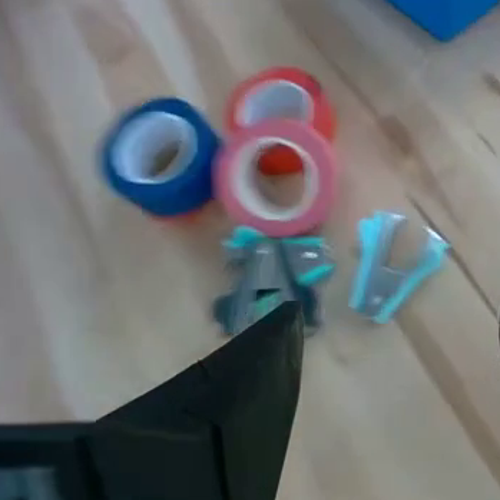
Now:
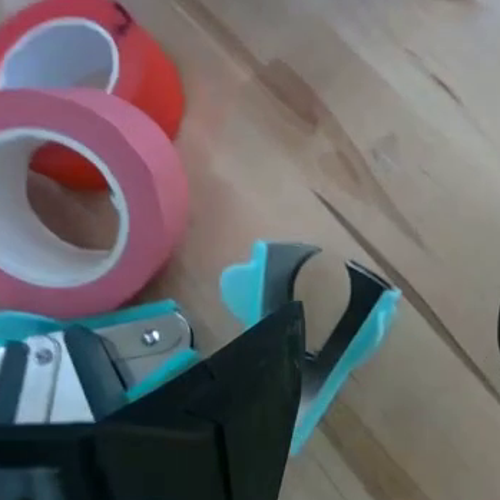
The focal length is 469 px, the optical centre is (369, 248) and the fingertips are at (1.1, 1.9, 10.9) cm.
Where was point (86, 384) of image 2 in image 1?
[283, 269]
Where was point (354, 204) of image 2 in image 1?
[428, 201]
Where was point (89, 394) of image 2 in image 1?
[284, 274]
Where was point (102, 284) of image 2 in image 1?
[293, 222]
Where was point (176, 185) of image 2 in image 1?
[337, 176]
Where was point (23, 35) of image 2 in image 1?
[258, 86]
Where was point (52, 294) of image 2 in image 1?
[268, 223]
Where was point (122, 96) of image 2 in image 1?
[313, 126]
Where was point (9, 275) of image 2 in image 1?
[250, 210]
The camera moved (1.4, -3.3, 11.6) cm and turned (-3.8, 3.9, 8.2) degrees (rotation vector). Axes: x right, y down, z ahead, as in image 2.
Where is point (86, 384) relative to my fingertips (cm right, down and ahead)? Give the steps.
In image 1: (283, 269)
Lens distortion: small
Corrected for the turn = (283, 269) rotated by (3.8, -3.9, -8.2) degrees = (252, 253)
Disparity in x = 252 − 86 = 166 px
Pixels from centre = 252 − 369 = -117 px
Depth = (focal length × move right − pixels from centre × move ahead) ÷ disparity = (469 × 1.4 − (-117) × 11.6) ÷ 166 = (656.6 − (-1357.2)) ÷ 166 = 2013.8 ÷ 166 = 12.1 cm
Right of the camera = (x − centre x) × depth ÷ focal length = (86 − 369) × 12.1 ÷ 469 = -7.3 cm
Down from the camera = (y − centre y) × depth ÷ focal length = (384 − 248) × 12.1 ÷ 469 = 3.5 cm
From the fingertips = (right, down, depth) − fingertips = (-7.3, 3.5, 12.1) − (1.1, 1.9, 10.9) = (-8.4, 1.6, 1.2) cm
Is that point where the fingertips would close? no
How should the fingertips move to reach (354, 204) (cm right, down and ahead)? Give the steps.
In image 1: (428, 201)
Lens distortion: small
Corrected for the turn = (428, 201) rotated by (3.8, -3.9, -8.2) degrees = (387, 164)
Disparity in y = 164 − 204 = -40 px
Pixels from centre = 164 − 248 = -84 px
Depth = (focal length × move down − pixels from centre × move ahead) ÷ disparity = (469 × (-3.3) − (-84) × 11.6) ÷ (-40) = (-1547.7 − (-974.4)) ÷ (-40) = -573.3 ÷ (-40) = 14.3 cm
Right of the camera = (x − centre x) × depth ÷ focal length = (354 − 369) × 14.3 ÷ 469 = -0.5 cm
Down from the camera = (y − centre y) × depth ÷ focal length = (204 − 248) × 14.3 ÷ 469 = -1.3 cm
From the fingertips = (right, down, depth) − fingertips = (-0.5, -1.3, 14.3) − (1.1, 1.9, 10.9) = (-1.6, -3.2, 3.4) cm
Is that point where the fingertips would close? no
